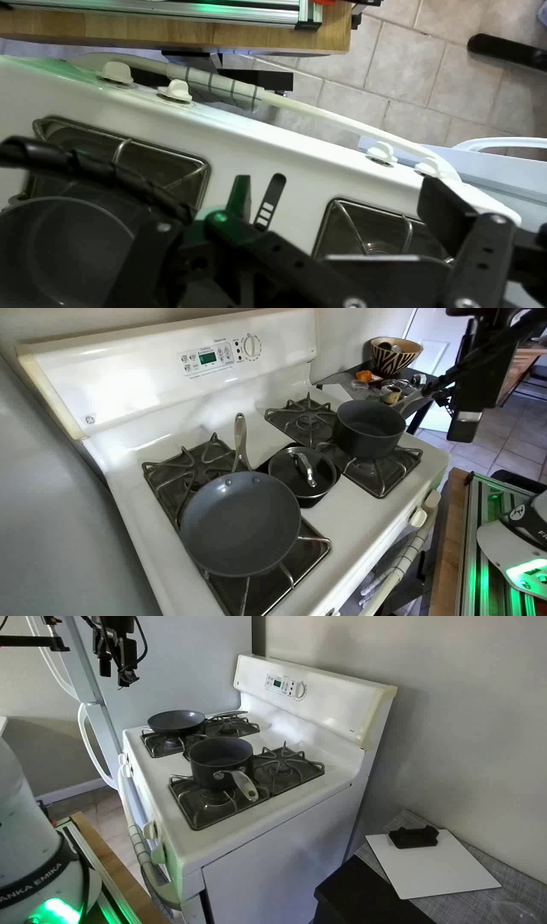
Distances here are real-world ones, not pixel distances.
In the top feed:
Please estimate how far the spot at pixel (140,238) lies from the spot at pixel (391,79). 140.8 centimetres
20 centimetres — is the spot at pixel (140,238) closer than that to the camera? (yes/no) Yes
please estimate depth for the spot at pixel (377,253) 46.2 centimetres
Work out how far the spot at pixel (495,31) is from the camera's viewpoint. 137.1 centimetres
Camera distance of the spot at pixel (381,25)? 132.1 centimetres
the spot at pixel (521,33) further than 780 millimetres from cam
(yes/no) Yes
